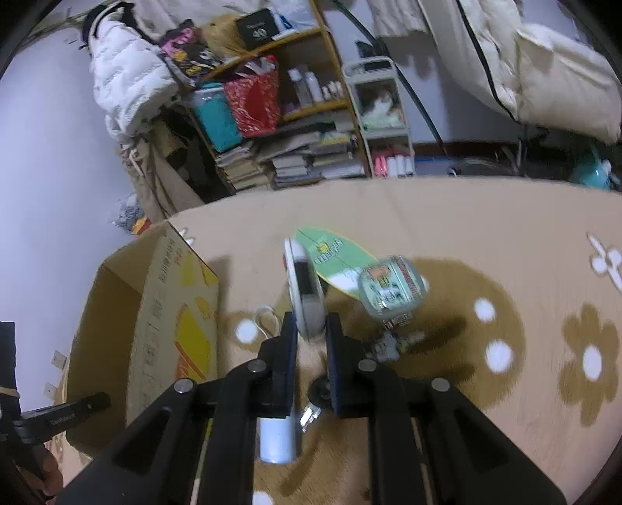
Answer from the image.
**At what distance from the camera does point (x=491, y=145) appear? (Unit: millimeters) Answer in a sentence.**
From the look of it, point (x=491, y=145) is 891 mm from the camera.

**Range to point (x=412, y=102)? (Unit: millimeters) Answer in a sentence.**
The picture puts point (x=412, y=102) at a depth of 898 mm.

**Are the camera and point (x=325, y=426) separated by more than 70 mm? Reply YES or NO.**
YES

